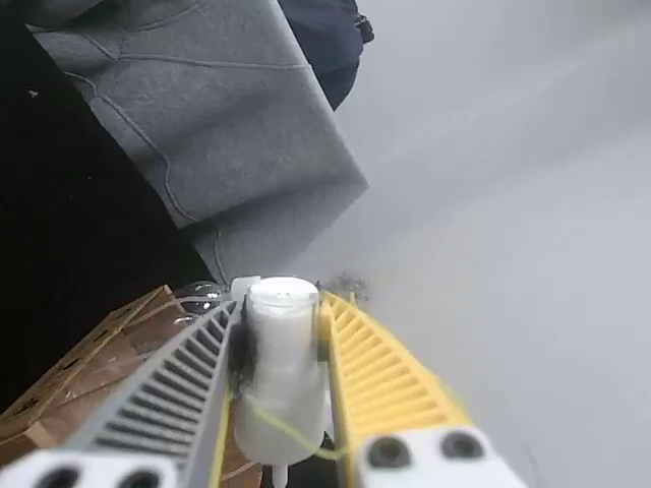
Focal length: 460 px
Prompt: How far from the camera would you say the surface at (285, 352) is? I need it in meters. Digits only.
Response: 0.120

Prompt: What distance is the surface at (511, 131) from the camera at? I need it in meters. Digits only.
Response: 1.474

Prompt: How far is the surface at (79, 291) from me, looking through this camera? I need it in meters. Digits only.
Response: 0.326

